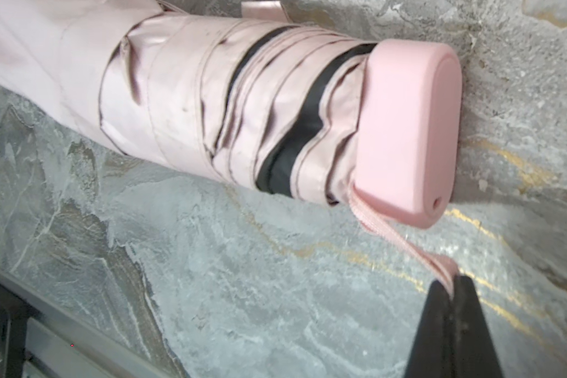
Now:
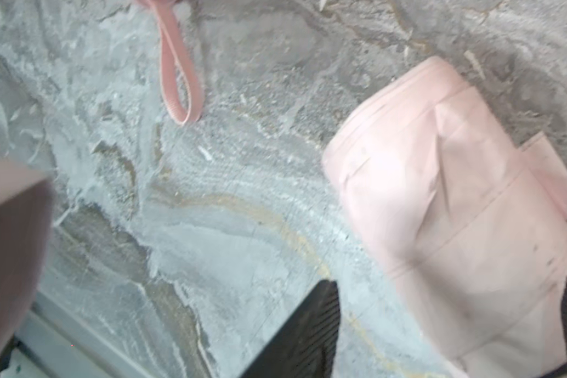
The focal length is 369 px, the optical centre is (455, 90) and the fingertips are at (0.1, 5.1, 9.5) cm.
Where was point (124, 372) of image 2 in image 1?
[100, 349]
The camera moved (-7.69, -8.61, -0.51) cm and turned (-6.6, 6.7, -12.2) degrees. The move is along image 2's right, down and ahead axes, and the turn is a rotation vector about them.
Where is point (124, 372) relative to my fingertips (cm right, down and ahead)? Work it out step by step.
Match in image 1: (100, 349)
Lens distortion: small
With the camera's turn undone = (100, 349) rotated by (6.6, -6.7, 12.2) degrees = (-14, 232)
Disparity in y = 232 - 372 = -140 px
Pixels from centre = 232 - 90 = 142 px
Depth = (focal length * move down - pixels from centre * move ahead) / disparity = (369 * (-8.61) - 142 * (-0.51)) / (-140) = (-3177.09 - (-72.42)) / (-140) = -3104.67 / (-140) = 22.2 cm
Right of the camera: about -19.9 cm
Down from the camera: about 15.9 cm
From the fingertips = (right, down, depth) - fingertips = (-19.9, 15.9, 22.2) - (0.1, 5.1, 9.5) = (-20.0, 10.8, 12.7) cm
Between the fingers? no
